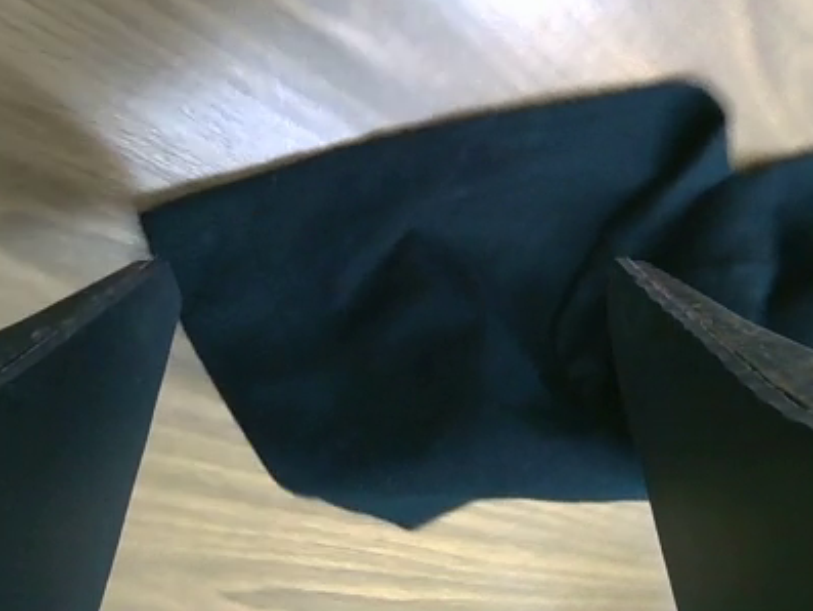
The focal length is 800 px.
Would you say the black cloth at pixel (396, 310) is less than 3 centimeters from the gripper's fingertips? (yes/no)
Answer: No.
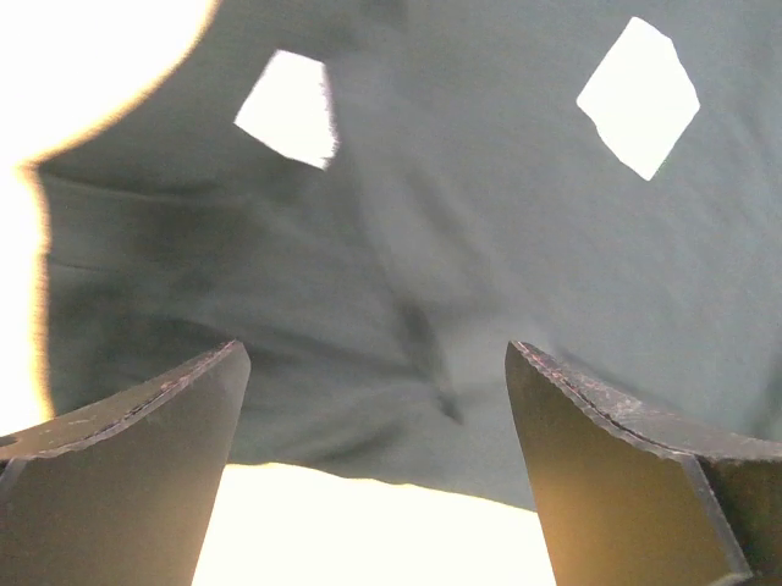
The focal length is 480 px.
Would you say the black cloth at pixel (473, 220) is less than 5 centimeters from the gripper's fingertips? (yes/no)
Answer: No.
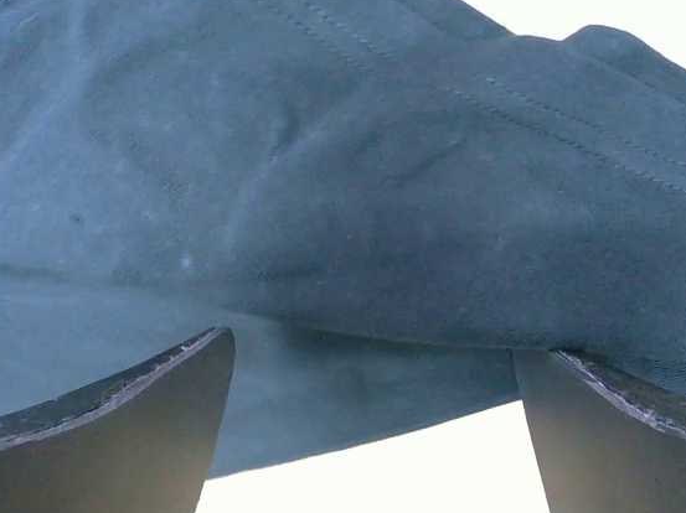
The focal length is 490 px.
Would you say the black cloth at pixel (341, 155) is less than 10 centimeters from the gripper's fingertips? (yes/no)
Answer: Yes.
